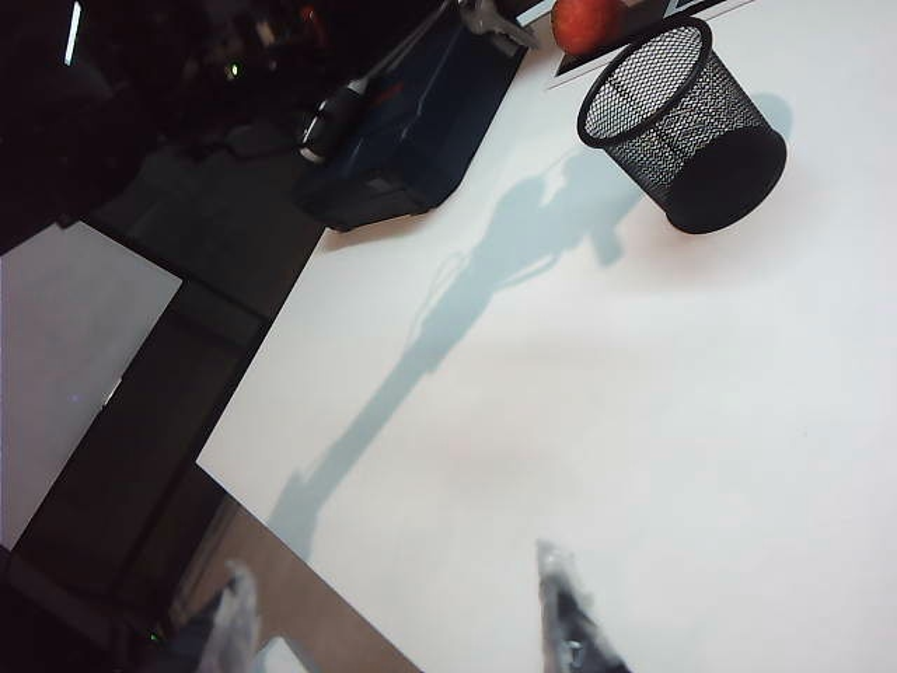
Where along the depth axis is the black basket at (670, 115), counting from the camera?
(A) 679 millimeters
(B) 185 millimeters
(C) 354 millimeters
C
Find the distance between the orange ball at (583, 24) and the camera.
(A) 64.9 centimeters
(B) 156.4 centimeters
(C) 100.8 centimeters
A
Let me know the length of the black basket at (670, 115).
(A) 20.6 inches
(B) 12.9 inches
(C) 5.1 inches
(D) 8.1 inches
C
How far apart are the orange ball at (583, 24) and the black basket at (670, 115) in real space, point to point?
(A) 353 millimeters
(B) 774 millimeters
A
